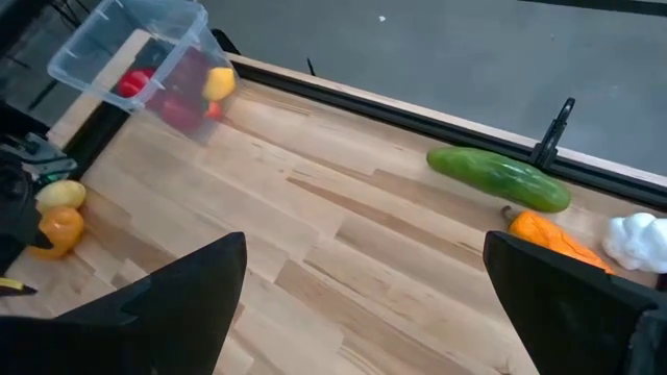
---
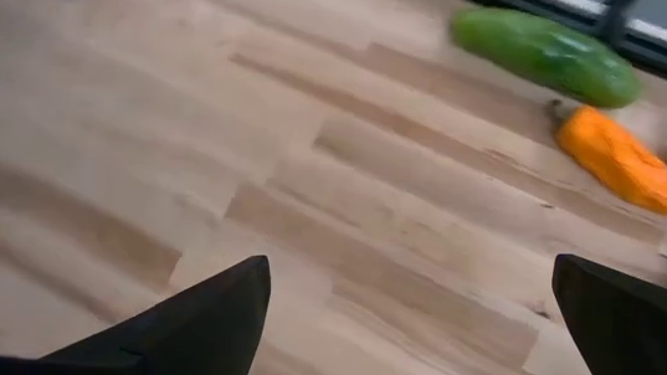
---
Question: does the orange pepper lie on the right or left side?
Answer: right

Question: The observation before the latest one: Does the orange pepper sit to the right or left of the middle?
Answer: left

